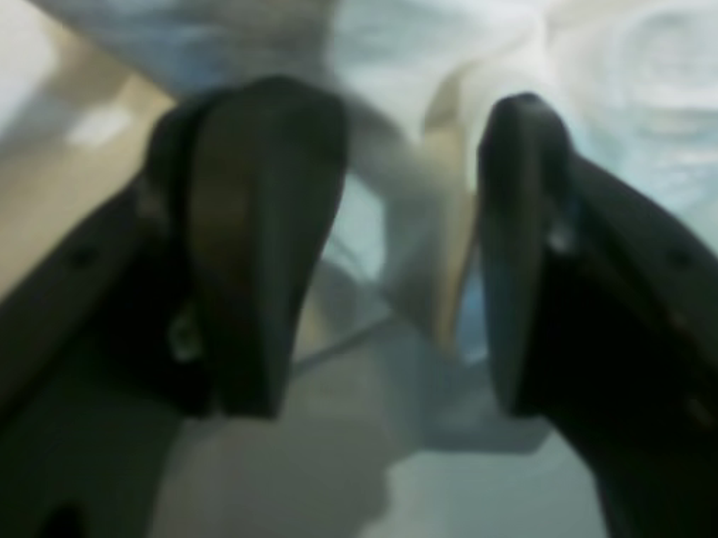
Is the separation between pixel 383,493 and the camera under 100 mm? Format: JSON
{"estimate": false}
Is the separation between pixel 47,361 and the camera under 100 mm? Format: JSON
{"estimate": true}
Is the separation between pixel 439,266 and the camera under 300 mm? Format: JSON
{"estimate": true}
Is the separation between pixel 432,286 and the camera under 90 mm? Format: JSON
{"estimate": false}
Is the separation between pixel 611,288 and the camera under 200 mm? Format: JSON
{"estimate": true}
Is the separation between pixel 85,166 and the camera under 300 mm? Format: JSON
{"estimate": true}
